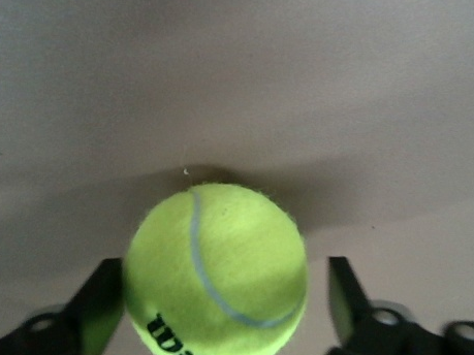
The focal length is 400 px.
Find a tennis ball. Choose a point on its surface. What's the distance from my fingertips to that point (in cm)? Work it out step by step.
Where the fingertips would meet: pixel (226, 269), depth ≈ 16.4 cm
Tennis ball: pixel (216, 262), depth ≈ 12.4 cm
Forward = object depth − fingertip depth = 12.4 − 16.4 = -4.0 cm
Right of the fingertips ≈ 0.0 cm
Down from the fingertips ≈ -1.7 cm
Distance = √(forward² + right² + down²) = √((-4.0)² + 0.0² + (-1.7)²) = 4.3 cm
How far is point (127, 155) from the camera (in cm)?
15.7
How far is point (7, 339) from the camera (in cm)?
10.9
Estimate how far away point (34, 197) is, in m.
0.16
